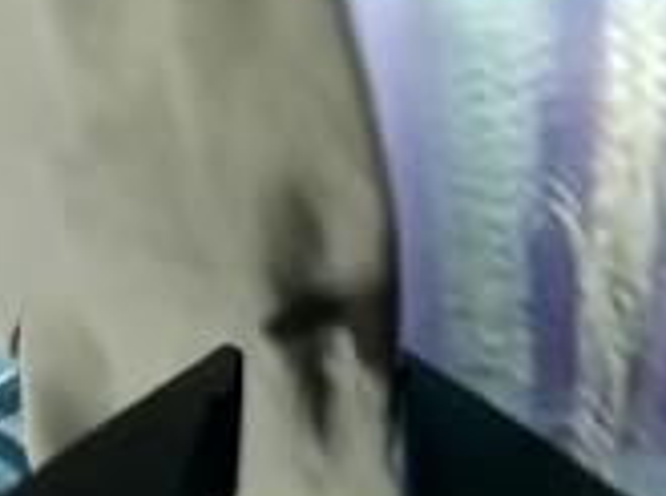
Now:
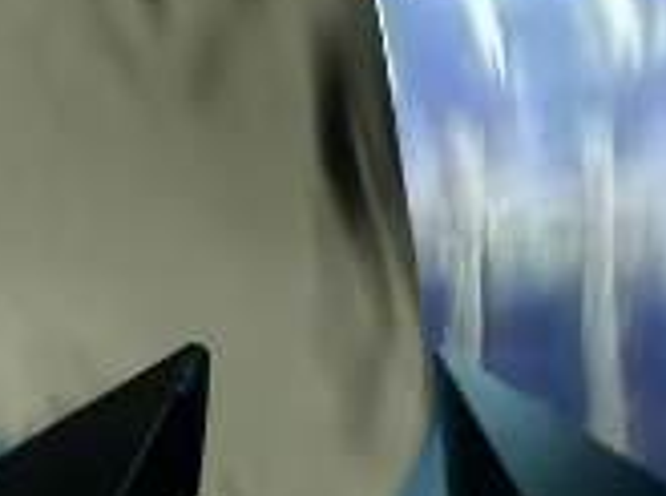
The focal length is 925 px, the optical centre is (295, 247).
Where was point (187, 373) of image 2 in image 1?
on the gripper
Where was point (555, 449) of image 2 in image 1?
on the gripper
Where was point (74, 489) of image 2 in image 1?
on the gripper
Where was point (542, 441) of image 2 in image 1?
on the gripper
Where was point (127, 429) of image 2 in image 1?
on the gripper
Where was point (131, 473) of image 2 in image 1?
on the gripper
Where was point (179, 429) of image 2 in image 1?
on the gripper
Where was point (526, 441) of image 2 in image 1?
on the gripper
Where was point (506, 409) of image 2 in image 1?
on the gripper
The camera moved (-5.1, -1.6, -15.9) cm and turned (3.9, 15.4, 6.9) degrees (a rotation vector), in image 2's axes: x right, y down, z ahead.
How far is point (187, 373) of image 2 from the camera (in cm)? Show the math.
Match in image 1: it moves with the camera, so can't triangulate
Estimated depth ~ 17.9 cm
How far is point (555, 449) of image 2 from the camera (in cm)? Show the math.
Match in image 1: it moves with the camera, so can't triangulate
Estimated depth ~ 14.4 cm
